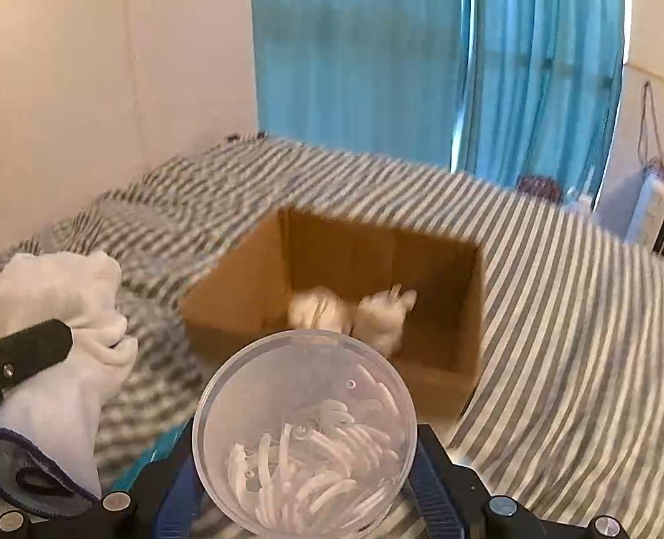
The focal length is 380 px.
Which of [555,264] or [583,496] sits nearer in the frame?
[583,496]

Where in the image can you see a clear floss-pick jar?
(304, 436)

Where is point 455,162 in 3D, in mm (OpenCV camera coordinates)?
(760, -683, 2244)

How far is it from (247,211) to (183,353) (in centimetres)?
29.7

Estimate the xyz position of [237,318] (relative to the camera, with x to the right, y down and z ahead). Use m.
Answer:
(-0.086, 0.044, 0.338)

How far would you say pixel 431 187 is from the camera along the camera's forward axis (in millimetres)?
636

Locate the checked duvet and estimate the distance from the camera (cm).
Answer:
(590, 407), 27.9 cm

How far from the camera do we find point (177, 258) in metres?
0.48

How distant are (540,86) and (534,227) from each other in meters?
1.79

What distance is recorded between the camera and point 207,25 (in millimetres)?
687

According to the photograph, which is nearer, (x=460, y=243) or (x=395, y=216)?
(x=460, y=243)

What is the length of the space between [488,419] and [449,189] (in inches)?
16.80

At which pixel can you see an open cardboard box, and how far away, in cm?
[248,278], 34.9 cm

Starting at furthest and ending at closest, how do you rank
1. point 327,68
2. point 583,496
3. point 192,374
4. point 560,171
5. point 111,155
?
point 560,171 → point 327,68 → point 111,155 → point 192,374 → point 583,496

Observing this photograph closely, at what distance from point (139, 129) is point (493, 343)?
71.5 centimetres

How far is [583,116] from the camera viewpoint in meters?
1.67

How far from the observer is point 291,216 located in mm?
393

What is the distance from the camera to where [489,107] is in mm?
1955

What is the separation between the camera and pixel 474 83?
76.07 inches

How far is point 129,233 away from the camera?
49.7 cm
